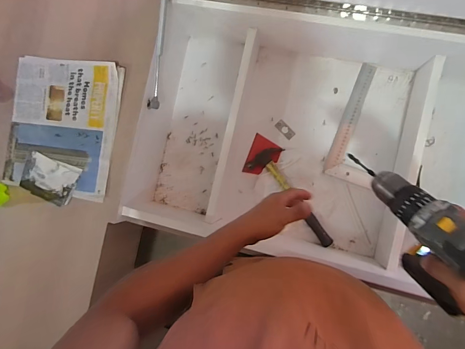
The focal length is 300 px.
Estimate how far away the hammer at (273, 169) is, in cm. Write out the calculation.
Edge pixels: (252, 158), (333, 241)
Physical span across the view ≈ 30.1 cm
Span in pixels = √((333 − 252)² + (241 − 158)²) = 116 px
Depth = focal length × physical span / span in pixels = 300 × 30.1 / 116 = 77.8 cm
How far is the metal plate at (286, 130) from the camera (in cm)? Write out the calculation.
Edge pixels: (277, 122), (292, 137)
Physical span across the view ≈ 5.9 cm
Span in pixels = √((292 − 277)² + (137 − 122)²) = 21 px
Depth = focal length × physical span / span in pixels = 300 × 5.9 / 21 = 84.3 cm
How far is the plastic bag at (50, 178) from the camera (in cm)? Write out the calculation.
Edge pixels: (23, 168), (74, 189)
Physical span across the view ≈ 13.1 cm
Span in pixels = √((74 − 23)² + (189 − 168)²) = 55 px
Depth = focal length × physical span / span in pixels = 300 × 13.1 / 55 = 71.5 cm
